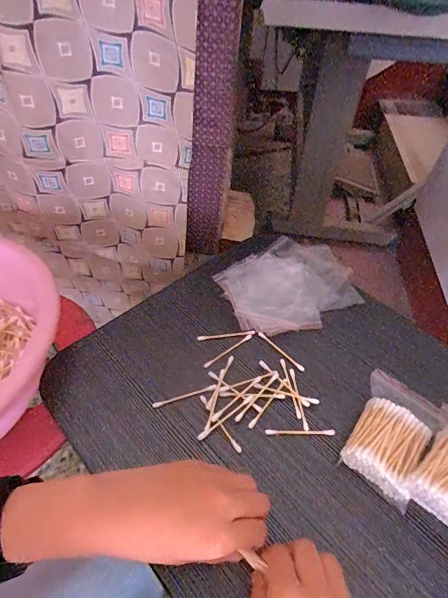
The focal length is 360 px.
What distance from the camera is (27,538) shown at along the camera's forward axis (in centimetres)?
23.5

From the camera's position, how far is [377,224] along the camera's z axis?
1.34 meters

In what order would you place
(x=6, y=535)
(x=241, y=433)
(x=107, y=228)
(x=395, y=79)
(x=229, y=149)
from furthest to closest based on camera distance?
(x=395, y=79), (x=107, y=228), (x=229, y=149), (x=241, y=433), (x=6, y=535)

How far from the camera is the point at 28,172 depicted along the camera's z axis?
19.72 inches

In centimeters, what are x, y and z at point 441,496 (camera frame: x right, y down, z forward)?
(16.8, 15.2, 27.7)

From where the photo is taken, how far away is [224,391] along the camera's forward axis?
384 mm

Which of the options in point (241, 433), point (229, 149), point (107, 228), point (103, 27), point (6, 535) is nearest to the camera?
point (6, 535)

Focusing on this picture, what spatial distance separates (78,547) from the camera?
23.7 centimetres

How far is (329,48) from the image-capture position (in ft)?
2.37

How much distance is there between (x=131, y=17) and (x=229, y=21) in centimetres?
11.0

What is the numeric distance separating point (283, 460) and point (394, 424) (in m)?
0.11

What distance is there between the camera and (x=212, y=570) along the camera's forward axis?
28.4 centimetres

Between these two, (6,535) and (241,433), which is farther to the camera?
(241,433)

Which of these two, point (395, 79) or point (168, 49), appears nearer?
point (168, 49)

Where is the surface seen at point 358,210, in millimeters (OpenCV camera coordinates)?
(564, -370, 1501)

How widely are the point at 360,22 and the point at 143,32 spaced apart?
444mm

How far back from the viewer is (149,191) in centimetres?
55.9

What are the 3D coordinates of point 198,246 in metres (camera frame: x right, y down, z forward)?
(-0.046, -0.094, 0.648)

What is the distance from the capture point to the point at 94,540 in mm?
240

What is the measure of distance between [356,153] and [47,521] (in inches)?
75.88

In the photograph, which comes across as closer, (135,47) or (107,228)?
(135,47)

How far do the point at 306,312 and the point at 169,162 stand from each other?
0.948ft

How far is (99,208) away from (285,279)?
1.051 feet
